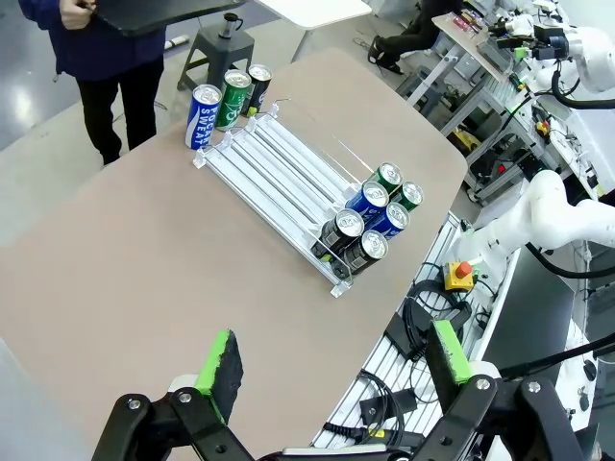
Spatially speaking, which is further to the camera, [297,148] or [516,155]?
[516,155]

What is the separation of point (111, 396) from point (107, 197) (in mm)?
334

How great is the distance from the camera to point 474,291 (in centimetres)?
99.1

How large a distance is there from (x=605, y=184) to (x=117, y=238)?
115.97 inches

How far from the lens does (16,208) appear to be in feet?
3.924

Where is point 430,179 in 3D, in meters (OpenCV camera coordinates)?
(0.339, -0.151, 0.912)

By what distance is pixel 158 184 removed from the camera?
59.3 cm

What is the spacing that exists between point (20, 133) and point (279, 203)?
65.42 inches

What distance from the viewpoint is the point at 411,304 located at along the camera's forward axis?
0.869m

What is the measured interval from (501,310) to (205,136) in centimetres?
94.2

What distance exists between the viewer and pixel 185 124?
26.44 inches

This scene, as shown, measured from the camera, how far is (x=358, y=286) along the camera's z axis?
670 millimetres

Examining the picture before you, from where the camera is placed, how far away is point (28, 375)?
372 mm

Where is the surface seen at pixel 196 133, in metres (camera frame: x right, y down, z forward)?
(-0.209, -0.189, 0.620)

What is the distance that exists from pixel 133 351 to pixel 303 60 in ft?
2.836

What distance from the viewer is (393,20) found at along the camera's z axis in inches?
140.06

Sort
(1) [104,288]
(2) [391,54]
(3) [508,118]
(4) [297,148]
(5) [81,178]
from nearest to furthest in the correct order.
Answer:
(1) [104,288] → (4) [297,148] → (5) [81,178] → (3) [508,118] → (2) [391,54]

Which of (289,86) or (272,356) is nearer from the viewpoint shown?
(272,356)

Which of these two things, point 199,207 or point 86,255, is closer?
point 86,255

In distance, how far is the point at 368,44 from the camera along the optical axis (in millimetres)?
2964

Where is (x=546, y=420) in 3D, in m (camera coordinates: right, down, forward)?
(0.067, 0.052, 0.071)

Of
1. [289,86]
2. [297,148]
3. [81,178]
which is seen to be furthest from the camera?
[81,178]

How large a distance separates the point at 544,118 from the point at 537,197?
5.793ft
